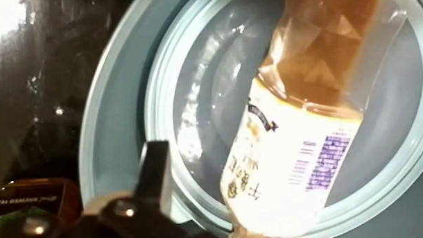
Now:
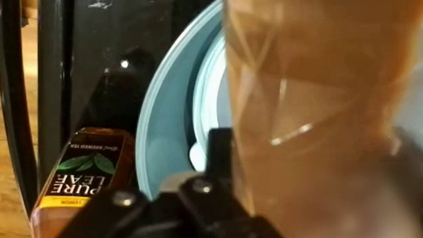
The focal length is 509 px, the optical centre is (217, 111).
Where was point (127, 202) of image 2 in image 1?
on the gripper
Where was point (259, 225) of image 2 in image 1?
on the gripper
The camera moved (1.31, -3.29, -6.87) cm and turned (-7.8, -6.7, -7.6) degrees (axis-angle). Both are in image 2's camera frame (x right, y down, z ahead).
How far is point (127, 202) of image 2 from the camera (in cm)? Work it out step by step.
Match in image 1: it moves with the camera, so can't triangulate
Estimated depth: about 11.7 cm
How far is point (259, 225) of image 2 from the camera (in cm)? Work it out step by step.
Match in image 1: it moves with the camera, so can't triangulate
Estimated depth: about 10.2 cm
